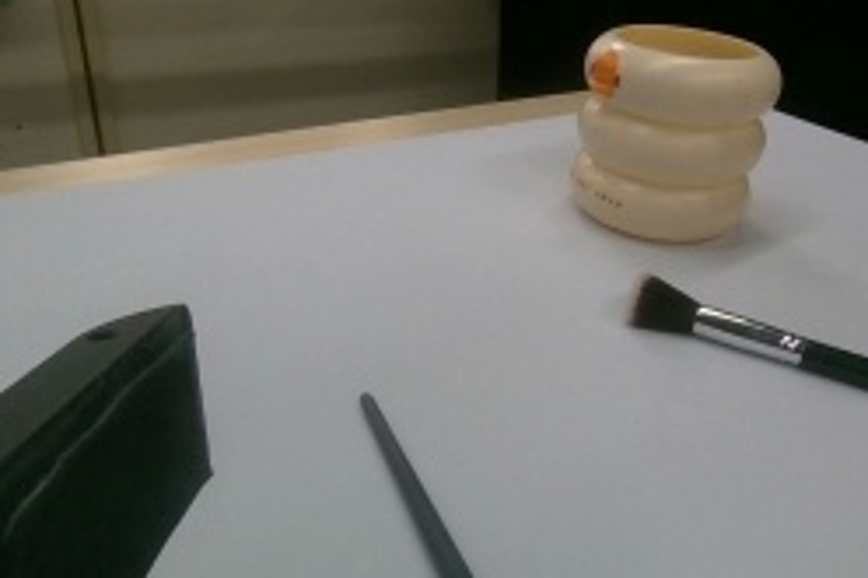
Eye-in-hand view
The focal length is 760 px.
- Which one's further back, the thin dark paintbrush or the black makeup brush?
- the black makeup brush
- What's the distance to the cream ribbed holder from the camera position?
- ~38.1 centimeters
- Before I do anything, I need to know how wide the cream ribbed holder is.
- ~9.9 centimeters
